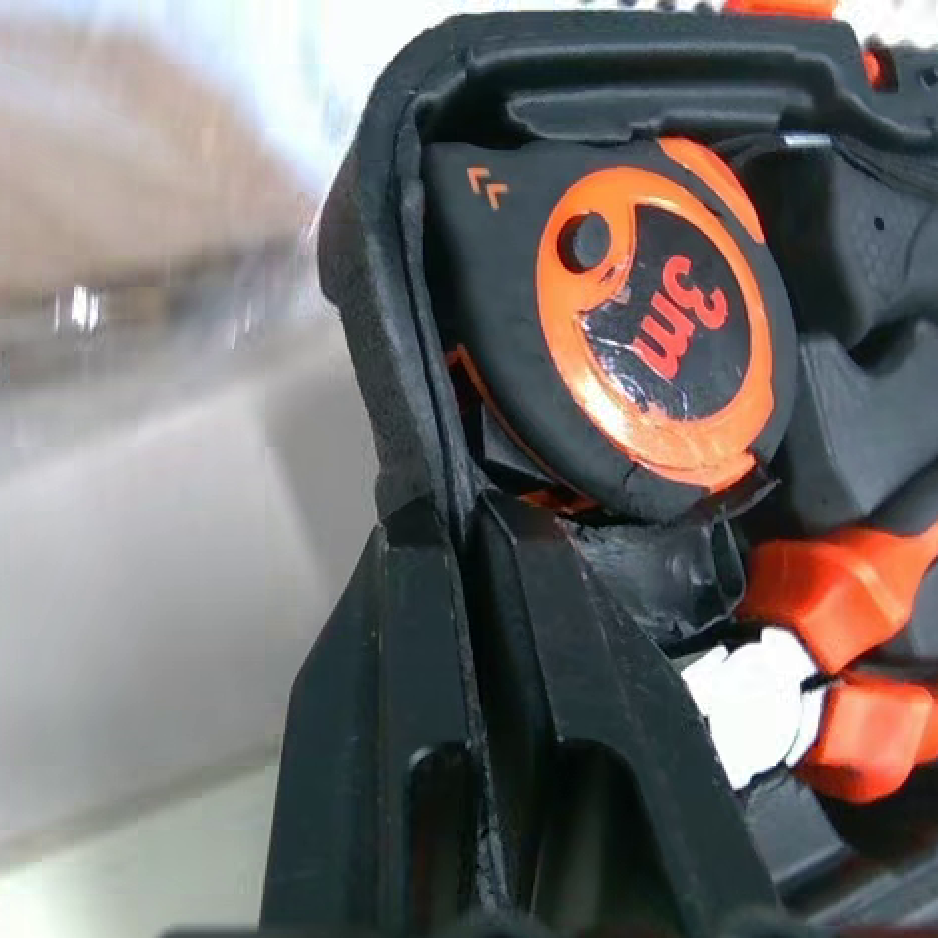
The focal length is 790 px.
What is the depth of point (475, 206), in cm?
9.7
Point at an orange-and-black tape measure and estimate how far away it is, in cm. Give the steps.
Position in the image: (613, 298)
Endpoints: (607, 150), (617, 511)
Size in pixels = √((617 − 607)² + (511 − 150)²) = 361 px
True size ≈ 5.0 cm
Distance = focal length × true size ÷ size in pixels = 790 × 5.0 ÷ 361 = 10.9 cm
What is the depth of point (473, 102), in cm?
10.3
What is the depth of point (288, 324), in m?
0.19
